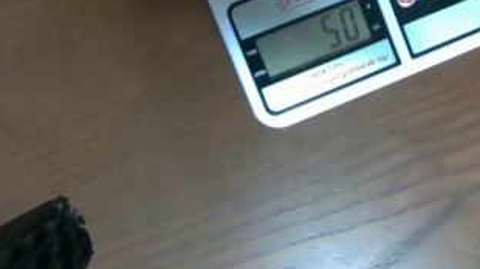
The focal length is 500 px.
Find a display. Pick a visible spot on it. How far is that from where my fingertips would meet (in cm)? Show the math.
Where the fingertips would meet: pixel (306, 237), depth: about 9.5 cm
Display: pixel (316, 37), depth: about 23.8 cm
Ahead = object depth - fingertip depth = 23.8 - 9.5 = 14.3 cm
Right of the fingertips: about 0.3 cm
Down from the fingertips: about -4.4 cm
Total distance = sqrt(ahead^2 + right^2 + down^2) = sqrt(14.3^2 + 0.3^2 + (-4.4)^2) = 15.0 cm
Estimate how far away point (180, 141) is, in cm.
24.8
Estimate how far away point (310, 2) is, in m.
0.238
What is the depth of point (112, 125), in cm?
24.6
